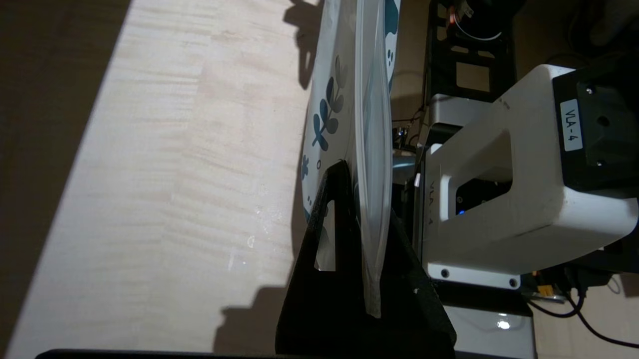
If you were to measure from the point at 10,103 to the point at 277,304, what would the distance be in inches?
11.03

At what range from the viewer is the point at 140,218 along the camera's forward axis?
0.258m

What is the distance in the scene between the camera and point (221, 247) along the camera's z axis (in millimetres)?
262

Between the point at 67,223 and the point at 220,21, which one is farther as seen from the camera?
the point at 220,21

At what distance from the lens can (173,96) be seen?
0.961 ft

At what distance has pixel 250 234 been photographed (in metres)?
0.269

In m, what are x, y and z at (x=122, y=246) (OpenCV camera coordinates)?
(-0.157, 0.051, 0.249)

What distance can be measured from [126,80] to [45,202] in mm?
123

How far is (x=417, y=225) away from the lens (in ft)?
1.622

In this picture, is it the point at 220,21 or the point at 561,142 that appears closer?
the point at 561,142

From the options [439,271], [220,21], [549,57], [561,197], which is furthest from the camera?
[549,57]

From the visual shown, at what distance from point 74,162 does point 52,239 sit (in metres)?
0.063

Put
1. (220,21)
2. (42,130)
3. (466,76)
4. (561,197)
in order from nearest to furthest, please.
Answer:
1. (561,197)
2. (42,130)
3. (220,21)
4. (466,76)

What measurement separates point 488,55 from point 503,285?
1.296ft

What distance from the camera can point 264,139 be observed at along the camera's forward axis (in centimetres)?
29.6

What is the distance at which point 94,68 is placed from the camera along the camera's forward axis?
0.288m

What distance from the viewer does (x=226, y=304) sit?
25.0cm

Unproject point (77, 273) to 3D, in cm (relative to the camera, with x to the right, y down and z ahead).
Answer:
(-18.5, 6.9, 23.8)

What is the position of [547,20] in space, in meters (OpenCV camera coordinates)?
(1.121, -0.804, 1.595)

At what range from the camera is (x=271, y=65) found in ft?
1.051

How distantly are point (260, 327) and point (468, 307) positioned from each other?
0.300 m

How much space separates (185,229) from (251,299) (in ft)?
0.256

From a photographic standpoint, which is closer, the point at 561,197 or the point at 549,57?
the point at 561,197
